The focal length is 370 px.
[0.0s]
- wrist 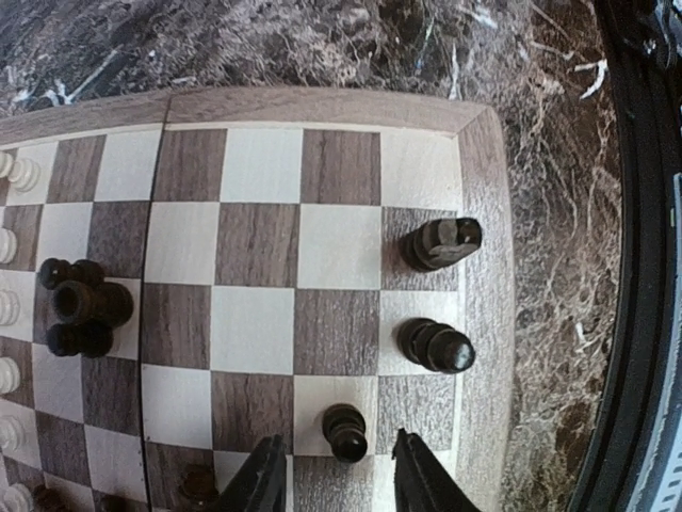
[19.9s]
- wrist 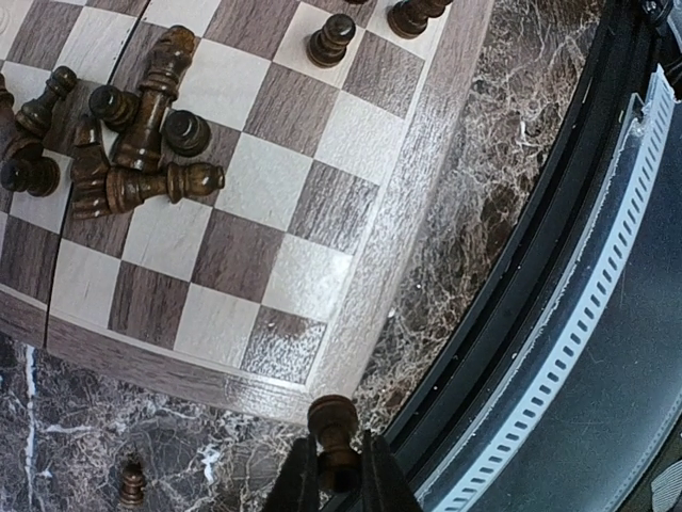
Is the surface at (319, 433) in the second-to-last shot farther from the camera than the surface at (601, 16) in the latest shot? nope
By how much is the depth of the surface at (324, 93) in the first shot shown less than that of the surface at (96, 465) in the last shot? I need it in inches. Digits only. 1.0
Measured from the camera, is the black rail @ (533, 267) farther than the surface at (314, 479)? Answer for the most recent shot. yep
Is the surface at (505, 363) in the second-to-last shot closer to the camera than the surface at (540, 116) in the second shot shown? yep
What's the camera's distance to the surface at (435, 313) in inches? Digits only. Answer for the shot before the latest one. 5.1
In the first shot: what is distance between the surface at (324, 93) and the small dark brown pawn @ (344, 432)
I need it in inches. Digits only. 4.9
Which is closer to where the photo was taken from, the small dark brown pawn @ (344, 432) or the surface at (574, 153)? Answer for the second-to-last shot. small dark brown pawn @ (344, 432)
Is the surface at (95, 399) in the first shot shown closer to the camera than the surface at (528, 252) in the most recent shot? yep
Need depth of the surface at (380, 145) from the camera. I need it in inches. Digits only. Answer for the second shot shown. 5.7
